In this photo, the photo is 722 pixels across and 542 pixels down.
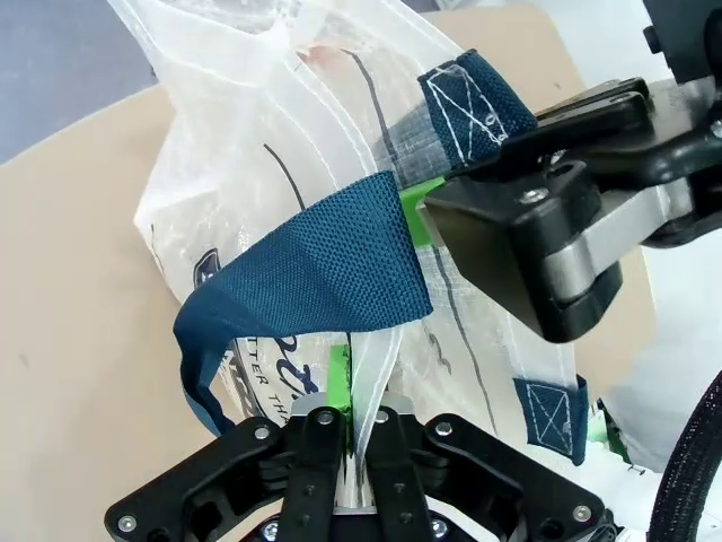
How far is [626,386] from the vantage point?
135.7 cm

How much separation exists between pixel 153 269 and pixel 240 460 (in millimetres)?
316

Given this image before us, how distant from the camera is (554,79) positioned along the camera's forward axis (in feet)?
1.825

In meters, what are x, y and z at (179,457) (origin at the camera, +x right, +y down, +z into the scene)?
(-0.171, 0.177, 0.357)

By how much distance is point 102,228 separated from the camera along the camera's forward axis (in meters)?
0.343

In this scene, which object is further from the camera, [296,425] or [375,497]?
[296,425]

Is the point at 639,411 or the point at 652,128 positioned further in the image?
the point at 639,411

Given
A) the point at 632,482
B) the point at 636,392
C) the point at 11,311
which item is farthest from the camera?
the point at 636,392

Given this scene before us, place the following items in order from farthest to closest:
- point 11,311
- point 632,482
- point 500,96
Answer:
point 632,482 → point 11,311 → point 500,96

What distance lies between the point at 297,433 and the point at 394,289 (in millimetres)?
48

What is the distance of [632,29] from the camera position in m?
0.721

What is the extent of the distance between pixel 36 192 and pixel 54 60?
122.4 centimetres

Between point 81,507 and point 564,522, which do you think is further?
point 81,507

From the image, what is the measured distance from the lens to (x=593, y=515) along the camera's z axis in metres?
0.068

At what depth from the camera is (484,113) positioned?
104 mm

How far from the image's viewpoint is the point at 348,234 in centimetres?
11.3

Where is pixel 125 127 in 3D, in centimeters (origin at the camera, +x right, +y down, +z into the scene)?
(-22.8, -15.4, 35.0)

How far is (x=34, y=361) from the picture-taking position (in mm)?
313

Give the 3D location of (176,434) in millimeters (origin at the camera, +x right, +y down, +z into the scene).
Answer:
(-172, 151, 357)

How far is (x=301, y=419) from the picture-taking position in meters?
0.112

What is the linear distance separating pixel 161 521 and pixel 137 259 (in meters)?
0.337

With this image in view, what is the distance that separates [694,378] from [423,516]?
4.902 feet

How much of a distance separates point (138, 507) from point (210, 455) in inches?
0.96
